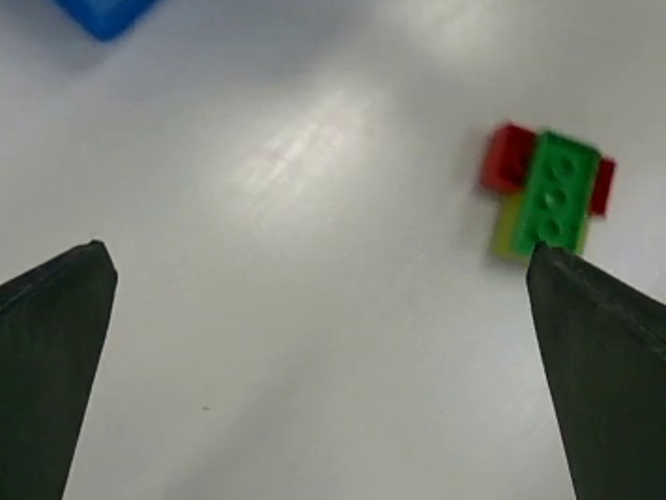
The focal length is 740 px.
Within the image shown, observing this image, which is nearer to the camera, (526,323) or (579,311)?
(579,311)

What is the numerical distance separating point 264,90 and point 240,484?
18.8 centimetres

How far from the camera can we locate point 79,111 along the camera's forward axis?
347mm

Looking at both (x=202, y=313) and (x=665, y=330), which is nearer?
(x=665, y=330)

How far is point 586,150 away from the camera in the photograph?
0.361 metres

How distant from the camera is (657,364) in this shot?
0.293 ft

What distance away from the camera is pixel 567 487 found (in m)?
0.380

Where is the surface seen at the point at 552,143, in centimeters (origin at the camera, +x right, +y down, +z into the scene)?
(10.9, -5.3, 35.8)

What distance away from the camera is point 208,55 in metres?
0.358

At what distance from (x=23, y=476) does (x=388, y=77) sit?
296 millimetres

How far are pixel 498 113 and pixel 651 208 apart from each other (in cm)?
10.1

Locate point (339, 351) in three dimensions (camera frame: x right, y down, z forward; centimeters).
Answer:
(0.3, 4.8, 36.3)

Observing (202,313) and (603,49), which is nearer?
(202,313)

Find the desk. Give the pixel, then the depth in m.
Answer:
(309, 137), 0.365 m

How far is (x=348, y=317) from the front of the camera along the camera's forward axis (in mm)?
365

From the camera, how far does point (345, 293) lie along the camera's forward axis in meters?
0.365

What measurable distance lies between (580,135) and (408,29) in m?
0.110

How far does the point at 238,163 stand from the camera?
35.9 cm
